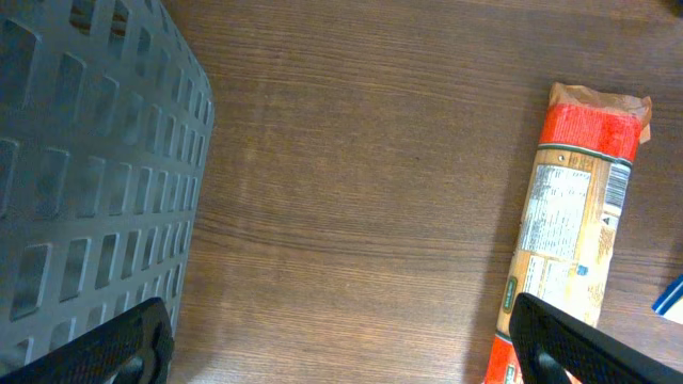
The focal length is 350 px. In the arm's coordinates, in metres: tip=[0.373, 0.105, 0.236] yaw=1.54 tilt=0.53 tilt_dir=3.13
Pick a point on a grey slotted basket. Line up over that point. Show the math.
Grey slotted basket: at (108, 97)
Spot straight below the gripper: (345, 245)
Gap right in the image ≈ -0.121 m
Gap up in the image ≈ 0.087 m
Image right, in the arm's axes = (cos(yaw), sin(yaw)) = (cos(1.54), sin(1.54)) = (0.031, 1.000)
Image up, in the arm's axes = (-sin(yaw), cos(yaw)) = (-1.000, 0.031)
Move = gap right × image right + gap up × image up = -0.121 × (0.031, 1.000) + 0.087 × (-1.000, 0.031) = (-0.091, -0.118) m
Target = tip + move = (0.373, 0.105) + (-0.091, -0.118) = (0.282, -0.013) m
Distance to move = √((-0.091)² + (-0.118)²) = 0.149 m
Lined up to begin with (within 0.02 m)? 0.149 ≥ 0.02, so no
